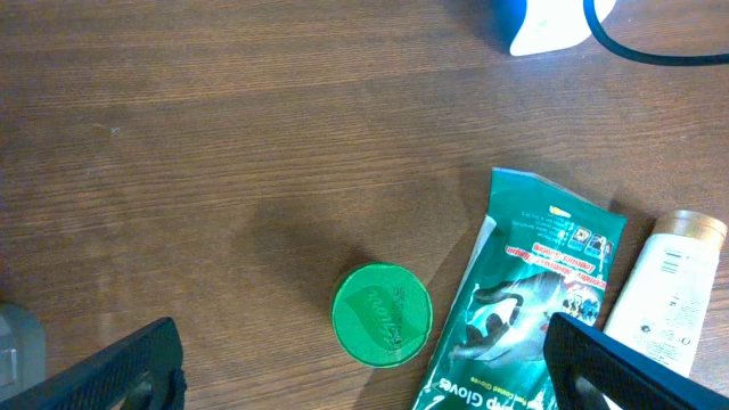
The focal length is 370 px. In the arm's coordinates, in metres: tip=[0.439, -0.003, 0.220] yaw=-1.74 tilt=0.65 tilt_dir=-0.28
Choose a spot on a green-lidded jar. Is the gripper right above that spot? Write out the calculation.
Green-lidded jar: at (381, 301)
Going straight down, the gripper lands at: (344, 300)
Offset right in the picture ≈ 0.024 m
Offset up in the picture ≈ -0.001 m
Picture right, in the arm's axes = (cos(yaw), sin(yaw)) = (cos(-1.74), sin(-1.74)) = (-0.168, -0.986)
Picture up, in the arm's axes = (-sin(yaw), cos(yaw)) = (0.986, -0.168)
Move = offset right * picture right + offset up * picture up = 0.024 * (-0.168, -0.986) + (-0.001) * (0.986, -0.168) = (-0.005, -0.023) m
New position = tip + move = (0.439, -0.003) + (-0.005, -0.023) = (0.434, -0.026) m
Length of the move = sqrt((-0.005)^2 + (-0.023)^2) = 0.024 m
Lined up (within 0.02 m)? 0.024 >= 0.02, so no
